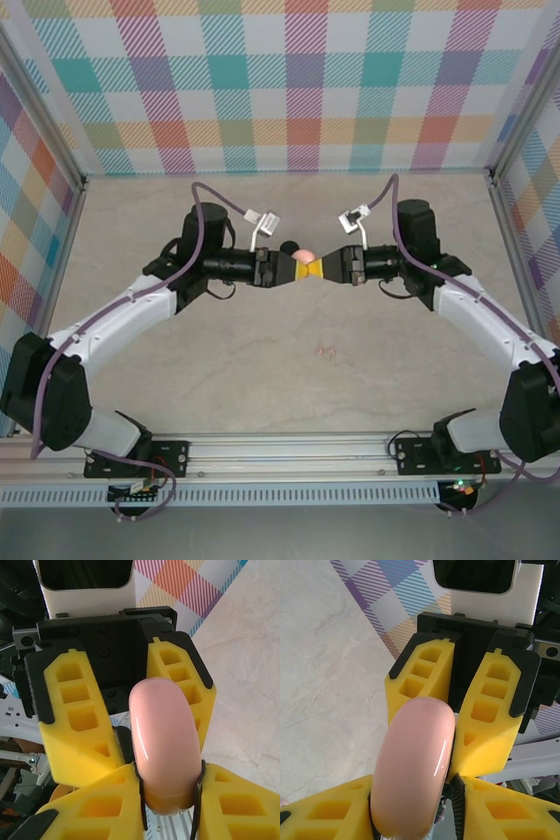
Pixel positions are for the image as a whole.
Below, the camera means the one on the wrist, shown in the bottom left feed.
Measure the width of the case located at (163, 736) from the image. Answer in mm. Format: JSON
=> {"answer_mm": 20}
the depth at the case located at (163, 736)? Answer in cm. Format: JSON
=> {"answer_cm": 7.5}
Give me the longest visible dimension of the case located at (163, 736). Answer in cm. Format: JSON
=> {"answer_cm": 4.4}
